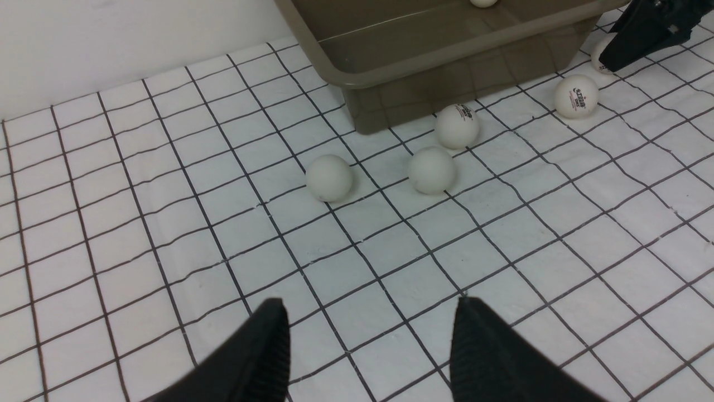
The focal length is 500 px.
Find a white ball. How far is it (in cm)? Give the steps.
Position in the image: (457, 127)
Edges: (435, 126), (479, 126)
Span in pixels = 479 - 435 = 44 px
True span ≈ 3.9 cm
Distance = focal length * true span / span in pixels = 500 * 3.9 / 44 = 44.3 cm
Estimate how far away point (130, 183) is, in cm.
46.2
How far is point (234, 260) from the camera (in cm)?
40.5
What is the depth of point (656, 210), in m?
0.416
